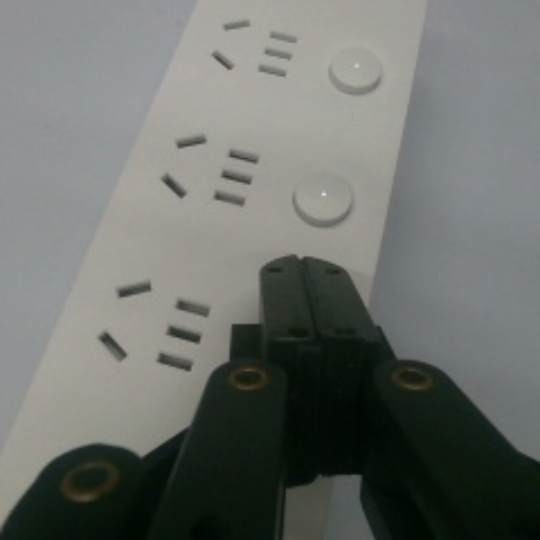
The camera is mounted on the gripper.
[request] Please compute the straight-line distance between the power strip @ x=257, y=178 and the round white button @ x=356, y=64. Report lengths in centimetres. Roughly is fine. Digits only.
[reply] 5
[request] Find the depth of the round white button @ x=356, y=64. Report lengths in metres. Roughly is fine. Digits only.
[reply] 0.13
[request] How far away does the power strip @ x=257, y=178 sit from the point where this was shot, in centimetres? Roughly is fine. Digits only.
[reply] 12
